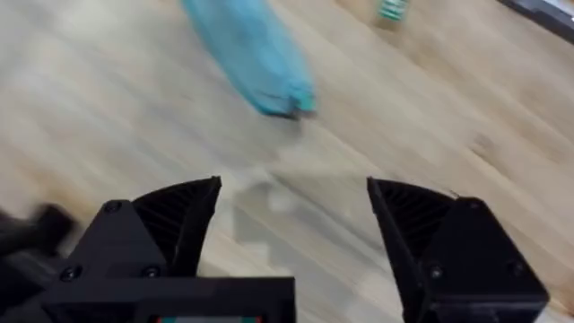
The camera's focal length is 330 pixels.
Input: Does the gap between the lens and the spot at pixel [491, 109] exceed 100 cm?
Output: no
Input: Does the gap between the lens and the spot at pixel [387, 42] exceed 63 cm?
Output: no
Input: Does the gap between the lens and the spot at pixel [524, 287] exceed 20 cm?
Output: no
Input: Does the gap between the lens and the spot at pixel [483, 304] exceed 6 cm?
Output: yes
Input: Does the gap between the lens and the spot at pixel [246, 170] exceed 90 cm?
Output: no
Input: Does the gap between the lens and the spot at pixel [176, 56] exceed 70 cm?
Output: no
